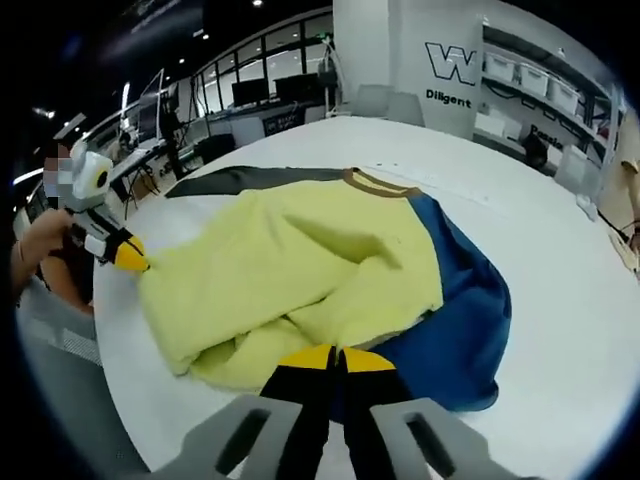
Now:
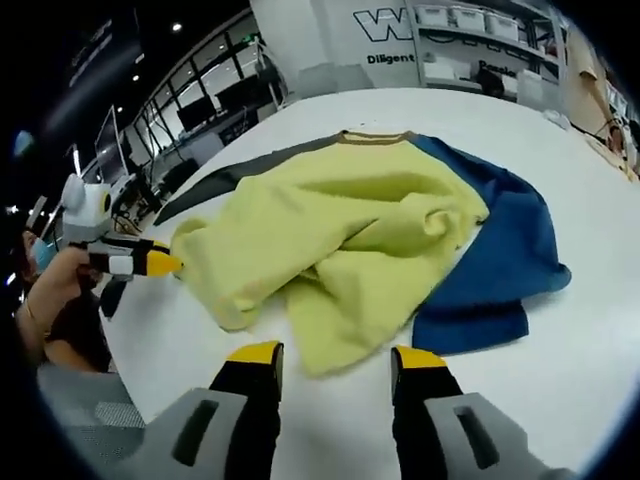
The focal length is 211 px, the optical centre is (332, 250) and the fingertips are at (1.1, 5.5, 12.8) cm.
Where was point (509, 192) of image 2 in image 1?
[479, 289]
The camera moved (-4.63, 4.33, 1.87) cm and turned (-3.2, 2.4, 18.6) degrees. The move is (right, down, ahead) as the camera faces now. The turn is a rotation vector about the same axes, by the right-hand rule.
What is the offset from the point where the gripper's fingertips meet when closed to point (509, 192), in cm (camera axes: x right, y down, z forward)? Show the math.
Same point in image 1: (479, 289)
Lens distortion: too large to triangulate
Depth ≈ 15.7 cm
Right of the camera ≈ 18.7 cm
Down from the camera ≈ -6.1 cm
From the fingertips = (right, down, depth) - fingertips = (18.7, -6.1, 15.7) - (1.1, 5.5, 12.8) = (17.6, -11.6, 2.9) cm
Between the fingers? no
